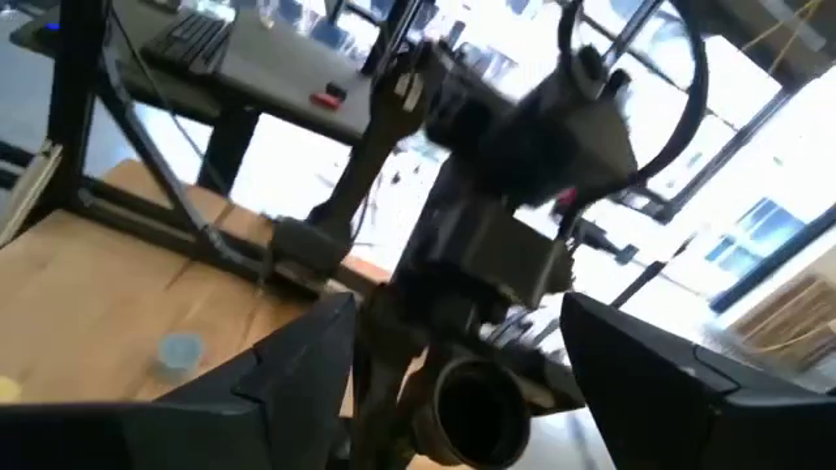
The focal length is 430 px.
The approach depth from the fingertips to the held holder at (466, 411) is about 7cm.
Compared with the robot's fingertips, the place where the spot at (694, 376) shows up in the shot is lower.
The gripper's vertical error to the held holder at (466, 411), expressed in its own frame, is 10cm down.
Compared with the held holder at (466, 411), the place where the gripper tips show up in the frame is higher.
